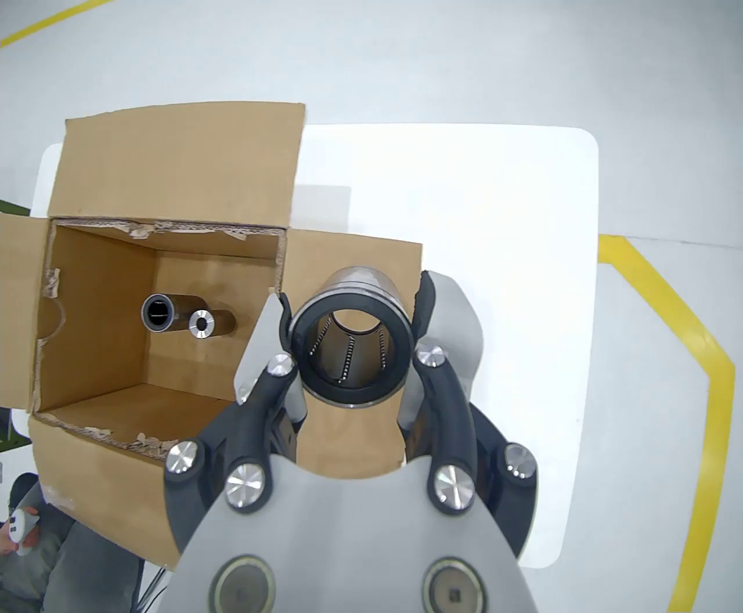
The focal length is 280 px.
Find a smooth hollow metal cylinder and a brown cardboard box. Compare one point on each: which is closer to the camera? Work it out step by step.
Smooth hollow metal cylinder: pixel (163, 312), depth: about 38.8 cm
Brown cardboard box: pixel (176, 198), depth: about 26.1 cm
Comparison: 26.1 < 38.8
Closer: brown cardboard box
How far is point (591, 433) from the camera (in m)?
0.815
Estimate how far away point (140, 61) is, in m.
1.182
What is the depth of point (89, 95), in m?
1.221
